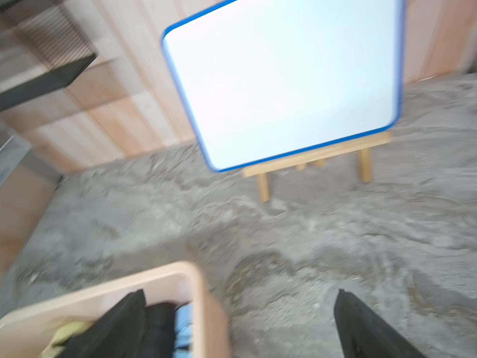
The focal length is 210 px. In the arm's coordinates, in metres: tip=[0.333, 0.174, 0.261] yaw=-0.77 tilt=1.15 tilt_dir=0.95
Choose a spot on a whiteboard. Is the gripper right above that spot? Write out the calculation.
Whiteboard: pixel (285, 85)
Going straight down, the gripper lands at: (303, 342)
Error right in the picture ≈ 0.040 m (as if seen from straight overhead; perspective puts the point's pixel left of the landing spot)
Error up in the picture ≈ 0.270 m
Picture right, in the arm's axes = (cos(yaw), sin(yaw)) = (cos(-0.77), sin(-0.77)) = (0.718, -0.696)
Picture up, in the arm's axes = (-sin(yaw), cos(yaw)) = (0.696, 0.718)
Move = error right · picture right + error up · picture up = 0.040 · (0.718, -0.696) + 0.270 · (0.696, 0.718) = (0.217, 0.166) m
Target = tip + move = (0.333, 0.174) + (0.217, 0.166) = (0.550, 0.340) m
Length of the move = √(0.217² + 0.166²) = 0.273 m
Lined up (within 0.02 m)? 0.273 ≥ 0.02, so no
